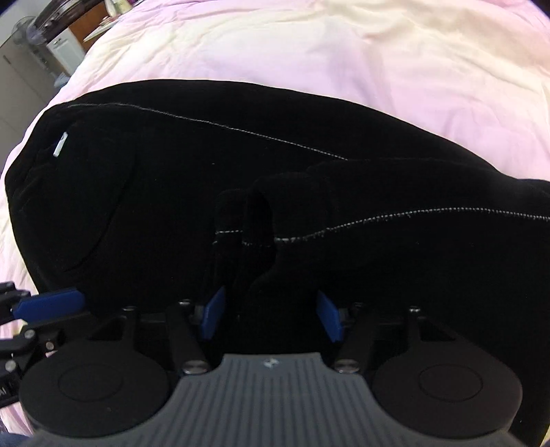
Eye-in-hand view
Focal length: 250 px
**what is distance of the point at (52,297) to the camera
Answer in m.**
0.104 meters

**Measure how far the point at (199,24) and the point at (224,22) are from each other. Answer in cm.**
6.3 centimeters

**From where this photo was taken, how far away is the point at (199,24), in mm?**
358 millimeters

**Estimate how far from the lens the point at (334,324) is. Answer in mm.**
92 millimeters

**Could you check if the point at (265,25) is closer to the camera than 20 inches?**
Yes

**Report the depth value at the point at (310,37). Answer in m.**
0.259 meters

